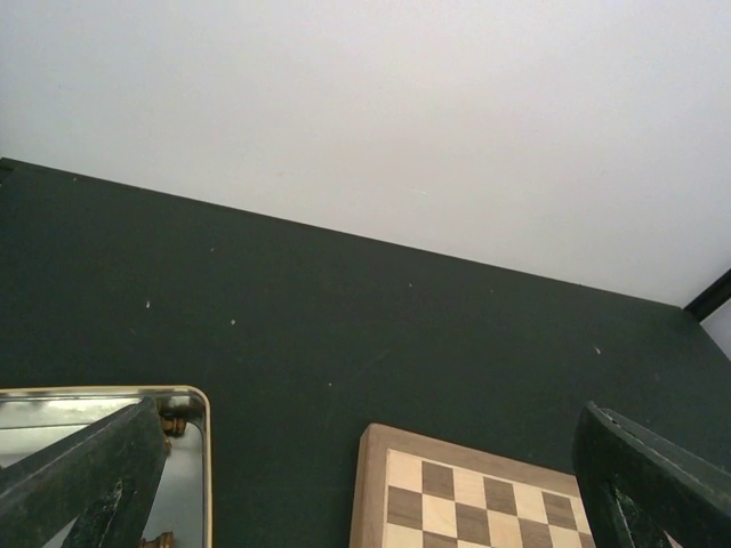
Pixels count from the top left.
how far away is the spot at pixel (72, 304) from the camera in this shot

~42.2 cm

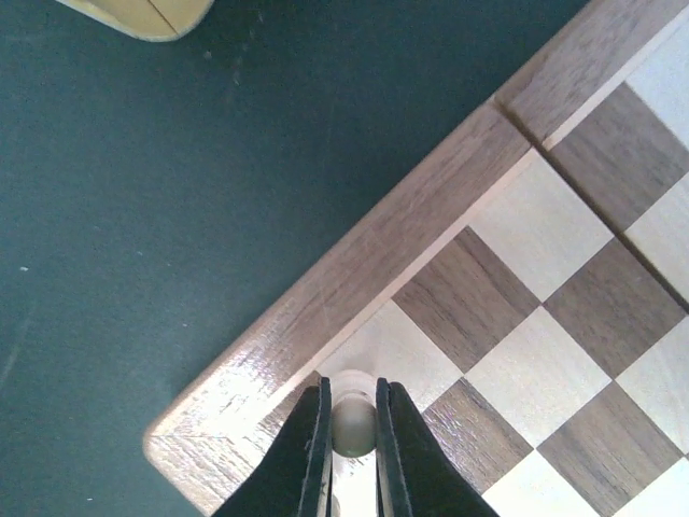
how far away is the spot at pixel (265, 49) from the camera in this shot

~13.9 cm

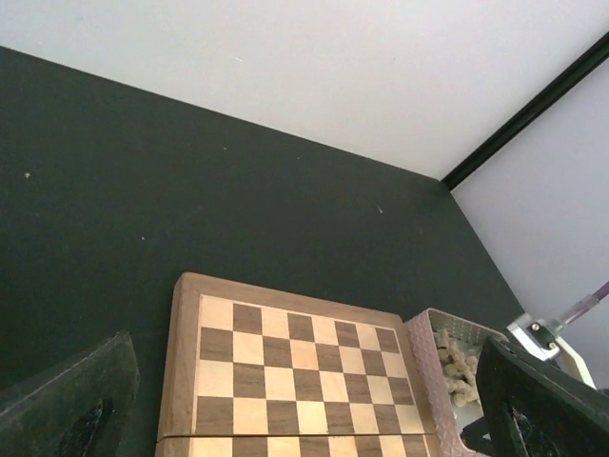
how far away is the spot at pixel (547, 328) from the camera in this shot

~31.3 cm

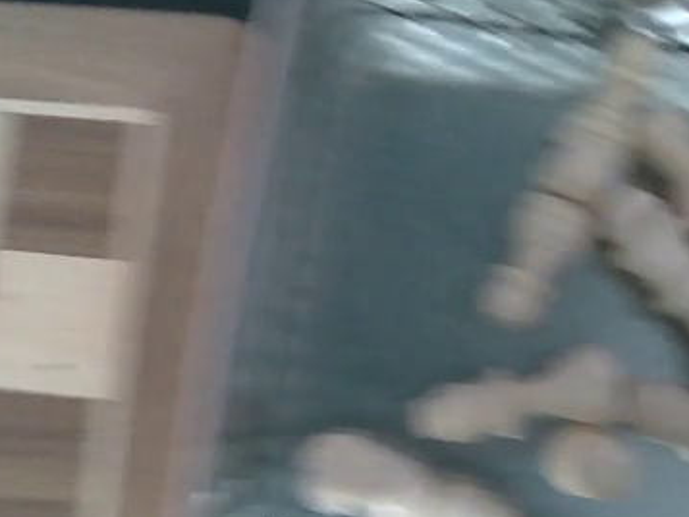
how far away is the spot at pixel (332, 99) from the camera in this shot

~18.5 cm

